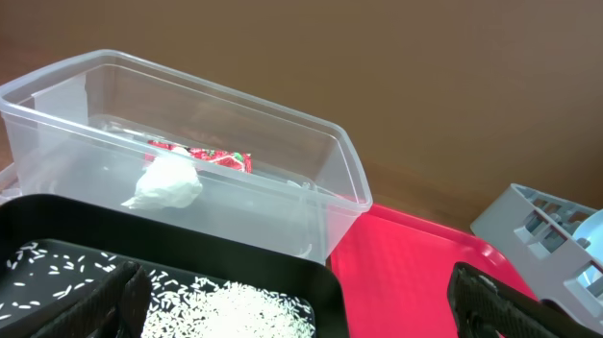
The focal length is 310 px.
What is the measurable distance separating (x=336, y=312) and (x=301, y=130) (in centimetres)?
23.3

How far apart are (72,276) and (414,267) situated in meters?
0.359

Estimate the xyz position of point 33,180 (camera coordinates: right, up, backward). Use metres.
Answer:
(-0.222, -0.009, -0.254)

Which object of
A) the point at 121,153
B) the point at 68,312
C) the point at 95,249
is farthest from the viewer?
the point at 95,249

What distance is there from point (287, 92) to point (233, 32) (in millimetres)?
139

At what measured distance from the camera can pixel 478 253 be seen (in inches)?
18.85

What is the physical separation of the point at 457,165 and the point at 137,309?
703 mm

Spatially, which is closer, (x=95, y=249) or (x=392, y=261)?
(x=95, y=249)

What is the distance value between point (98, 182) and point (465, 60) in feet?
1.949

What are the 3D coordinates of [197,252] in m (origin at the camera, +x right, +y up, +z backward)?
(-0.089, -0.072, -0.268)

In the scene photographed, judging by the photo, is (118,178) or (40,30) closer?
(118,178)

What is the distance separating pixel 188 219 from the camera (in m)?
0.274

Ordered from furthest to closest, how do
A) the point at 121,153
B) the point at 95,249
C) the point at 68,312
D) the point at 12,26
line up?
the point at 12,26 → the point at 95,249 → the point at 121,153 → the point at 68,312

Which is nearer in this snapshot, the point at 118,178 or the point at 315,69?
the point at 118,178

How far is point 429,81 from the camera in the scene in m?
0.579

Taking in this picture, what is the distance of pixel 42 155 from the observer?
0.238 meters

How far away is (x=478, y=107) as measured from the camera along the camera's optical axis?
0.607 metres

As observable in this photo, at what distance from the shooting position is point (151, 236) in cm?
25.8

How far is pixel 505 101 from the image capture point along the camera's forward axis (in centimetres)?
60.3

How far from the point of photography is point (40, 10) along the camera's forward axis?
1.644 ft

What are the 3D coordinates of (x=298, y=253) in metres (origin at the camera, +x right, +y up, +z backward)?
(-0.003, -0.083, -0.310)

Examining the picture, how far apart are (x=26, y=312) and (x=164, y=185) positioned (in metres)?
0.119

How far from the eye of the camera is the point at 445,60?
560 millimetres
